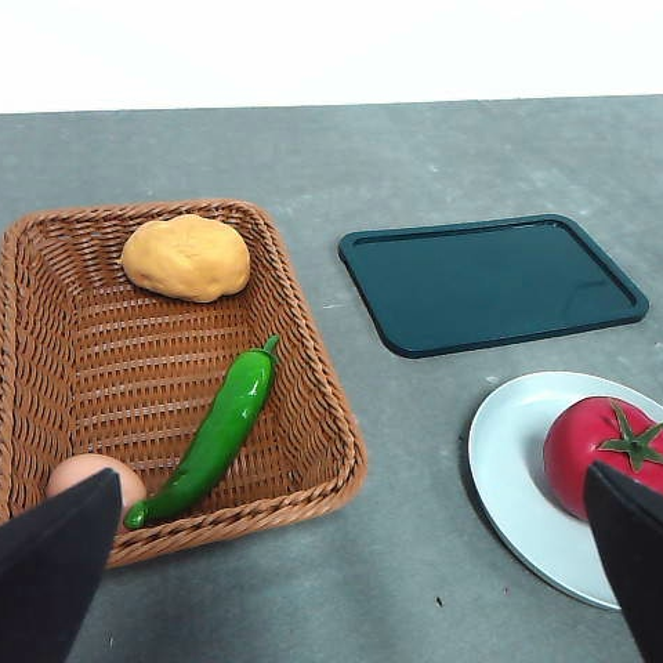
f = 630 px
Query: In the camera's view, should the gripper head left or right to get from the tomato at (x=612, y=452) to the rounded orange-yellow fruit at (x=188, y=257)?
A: right
B: left
Result: B: left
Query: In a left-right mirrored copy of the photo, which side of the tomato at (x=612, y=452) is the rounded orange-yellow fruit at (x=188, y=257) on, left or right?
A: left
B: right
Result: B: right
Query: In a per-half count of items, which half's total, right or left, does the plate at (x=518, y=477) not add to?
A: left
B: right
Result: A: left
Query: In the camera view, does sliding the egg at (x=78, y=467) away from the green chili pepper at (x=218, y=430) mean moving it left or right?
A: left
B: right
Result: A: left
